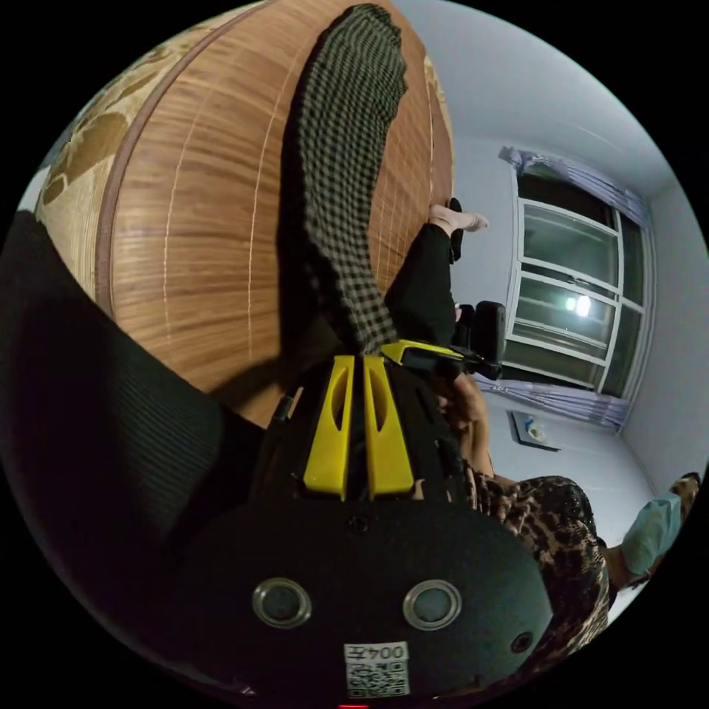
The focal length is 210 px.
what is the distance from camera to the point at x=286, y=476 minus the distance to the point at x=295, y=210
-9.3 centimeters
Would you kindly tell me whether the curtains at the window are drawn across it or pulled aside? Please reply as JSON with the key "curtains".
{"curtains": "pulled aside"}
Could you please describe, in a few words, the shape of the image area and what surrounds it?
Circular fisheye view, black surround
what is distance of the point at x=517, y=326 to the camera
187.3 centimeters
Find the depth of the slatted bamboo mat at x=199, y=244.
10.3 centimeters
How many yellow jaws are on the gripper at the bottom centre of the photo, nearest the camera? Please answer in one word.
Two
